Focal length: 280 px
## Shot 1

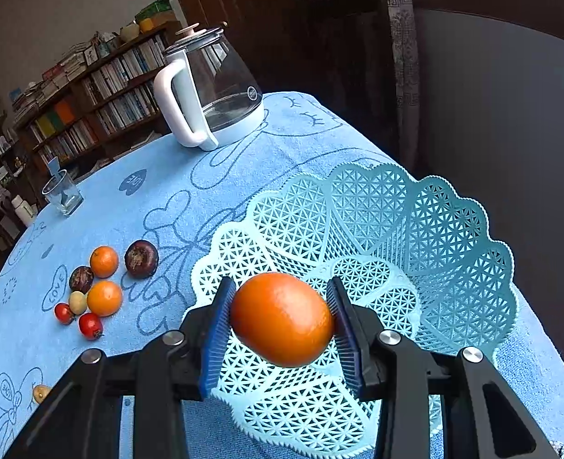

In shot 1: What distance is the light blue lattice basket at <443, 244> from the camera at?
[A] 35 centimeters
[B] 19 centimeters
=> B
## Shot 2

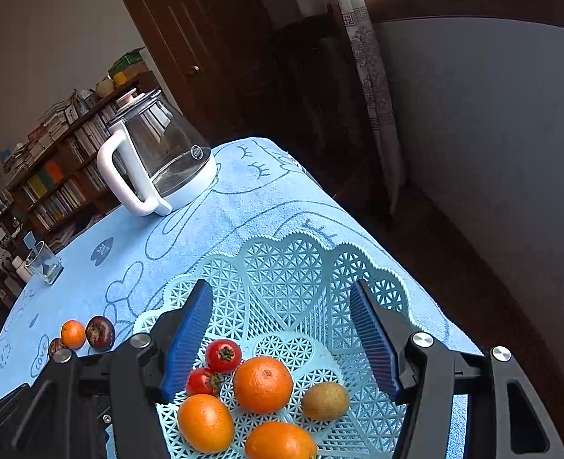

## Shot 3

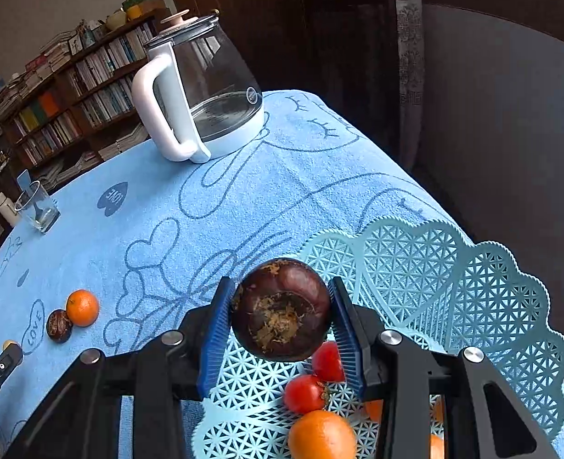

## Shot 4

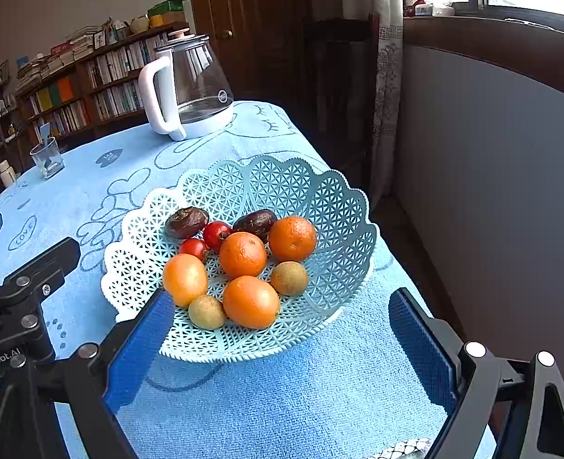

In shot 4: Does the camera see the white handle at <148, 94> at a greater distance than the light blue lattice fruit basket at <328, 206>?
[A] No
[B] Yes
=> B
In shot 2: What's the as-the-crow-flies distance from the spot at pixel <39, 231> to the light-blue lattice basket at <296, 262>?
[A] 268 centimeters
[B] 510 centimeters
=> A
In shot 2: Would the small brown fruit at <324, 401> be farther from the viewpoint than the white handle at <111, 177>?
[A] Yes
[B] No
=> B
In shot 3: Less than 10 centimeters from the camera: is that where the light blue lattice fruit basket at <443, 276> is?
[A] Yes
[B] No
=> B
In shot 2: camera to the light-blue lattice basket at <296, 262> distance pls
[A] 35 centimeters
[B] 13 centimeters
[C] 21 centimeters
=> C
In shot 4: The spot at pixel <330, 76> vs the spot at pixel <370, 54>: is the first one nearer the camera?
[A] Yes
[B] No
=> B
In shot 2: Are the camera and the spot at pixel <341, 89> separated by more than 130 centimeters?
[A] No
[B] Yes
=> A
